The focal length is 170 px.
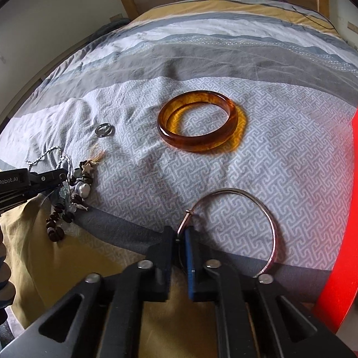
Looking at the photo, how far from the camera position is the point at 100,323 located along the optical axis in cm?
4.5

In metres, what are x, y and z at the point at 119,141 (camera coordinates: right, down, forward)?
(-0.058, -0.037, 0.158)

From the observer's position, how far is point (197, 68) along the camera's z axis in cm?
19.5

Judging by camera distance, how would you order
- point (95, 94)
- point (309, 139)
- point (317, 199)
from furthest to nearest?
point (95, 94)
point (309, 139)
point (317, 199)

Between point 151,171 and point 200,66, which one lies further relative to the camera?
point 200,66

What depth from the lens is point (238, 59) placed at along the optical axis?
192 millimetres

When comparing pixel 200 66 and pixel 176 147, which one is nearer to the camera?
pixel 176 147

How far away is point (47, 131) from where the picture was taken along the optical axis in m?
0.229

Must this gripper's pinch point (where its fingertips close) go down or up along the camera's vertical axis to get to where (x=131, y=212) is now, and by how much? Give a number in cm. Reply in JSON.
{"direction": "up", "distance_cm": 1.9}

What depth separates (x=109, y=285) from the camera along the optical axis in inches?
2.37

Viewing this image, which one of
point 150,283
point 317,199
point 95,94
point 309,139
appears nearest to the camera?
point 150,283

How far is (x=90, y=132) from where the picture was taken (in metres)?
0.178

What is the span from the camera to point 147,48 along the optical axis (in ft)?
0.989

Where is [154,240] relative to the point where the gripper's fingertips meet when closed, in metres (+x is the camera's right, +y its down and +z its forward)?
(-0.017, -0.003, -0.022)

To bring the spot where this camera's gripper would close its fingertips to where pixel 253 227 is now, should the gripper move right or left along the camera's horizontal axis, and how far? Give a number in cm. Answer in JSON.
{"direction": "right", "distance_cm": 4.5}

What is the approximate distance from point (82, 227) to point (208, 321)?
0.387ft

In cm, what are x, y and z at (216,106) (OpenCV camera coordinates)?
(3.7, -7.2, 15.4)

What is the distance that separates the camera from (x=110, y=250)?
108mm

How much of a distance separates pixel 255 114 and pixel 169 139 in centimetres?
8.0

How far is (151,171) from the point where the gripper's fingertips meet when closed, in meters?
0.054

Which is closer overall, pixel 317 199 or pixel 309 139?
pixel 317 199

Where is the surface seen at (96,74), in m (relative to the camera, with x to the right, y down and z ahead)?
(-0.189, -0.247, 0.307)

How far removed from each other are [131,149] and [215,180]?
3.17 inches

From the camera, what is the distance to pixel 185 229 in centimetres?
10.5

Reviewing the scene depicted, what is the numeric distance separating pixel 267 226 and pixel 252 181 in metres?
0.032

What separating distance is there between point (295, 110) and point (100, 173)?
192 mm

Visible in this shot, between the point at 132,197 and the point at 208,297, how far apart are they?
8.8 cm
